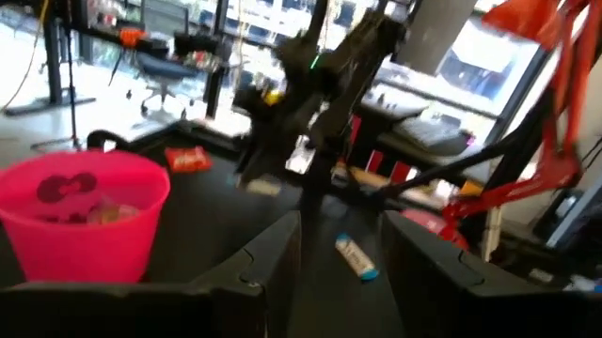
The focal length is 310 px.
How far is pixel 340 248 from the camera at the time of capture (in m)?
0.505

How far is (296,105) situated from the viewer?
0.439 metres

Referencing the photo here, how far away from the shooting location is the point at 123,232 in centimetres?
27.6

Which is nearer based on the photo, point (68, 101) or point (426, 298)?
point (426, 298)

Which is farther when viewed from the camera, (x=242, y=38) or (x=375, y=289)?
(x=242, y=38)

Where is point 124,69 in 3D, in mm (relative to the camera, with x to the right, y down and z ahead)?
(-1966, -1123, 3315)

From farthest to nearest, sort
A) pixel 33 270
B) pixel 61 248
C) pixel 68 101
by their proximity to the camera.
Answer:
pixel 68 101 → pixel 33 270 → pixel 61 248

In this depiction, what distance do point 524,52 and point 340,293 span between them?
11.470 ft

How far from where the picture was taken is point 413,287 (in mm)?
79

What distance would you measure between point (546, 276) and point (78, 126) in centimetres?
286.3

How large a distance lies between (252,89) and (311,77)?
85mm

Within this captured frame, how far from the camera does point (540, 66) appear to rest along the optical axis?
2.867 metres

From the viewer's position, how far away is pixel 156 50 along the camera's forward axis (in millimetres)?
1850

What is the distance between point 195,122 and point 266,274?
0.780 metres

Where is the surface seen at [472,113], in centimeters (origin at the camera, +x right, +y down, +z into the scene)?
(178.2, -62.3, 319.4)

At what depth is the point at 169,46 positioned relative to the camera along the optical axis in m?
1.958

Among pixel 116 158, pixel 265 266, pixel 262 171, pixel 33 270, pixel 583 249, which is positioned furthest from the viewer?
pixel 583 249

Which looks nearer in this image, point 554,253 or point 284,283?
point 284,283

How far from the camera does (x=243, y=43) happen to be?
327.8 cm

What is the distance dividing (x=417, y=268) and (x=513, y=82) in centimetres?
372.0

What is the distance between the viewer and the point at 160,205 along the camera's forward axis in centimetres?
30.9

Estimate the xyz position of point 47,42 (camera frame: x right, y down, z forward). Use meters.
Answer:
(-1.975, -0.999, 2.325)

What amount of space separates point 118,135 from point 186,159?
131mm
